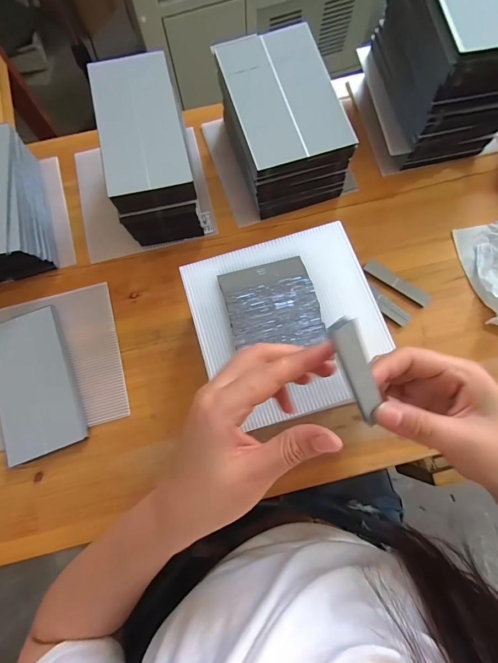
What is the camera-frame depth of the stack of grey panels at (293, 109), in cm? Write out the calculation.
Edges: (261, 34), (313, 204)
Real size across the line of sight ≈ 20.9 cm
Apparent size = √((313 − 261)² + (204 − 34)²) = 178 px
Focal length ≈ 340 px
Depth = focal length × real size / apparent size = 340 × 20.9 / 178 = 39.9 cm
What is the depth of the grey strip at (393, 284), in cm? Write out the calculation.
Edges: (365, 263), (428, 302)
Real size across the line of sight ≈ 8.8 cm
Apparent size = √((428 − 365)² + (302 − 263)²) = 74 px
Depth = focal length × real size / apparent size = 340 × 8.8 / 74 = 40.4 cm
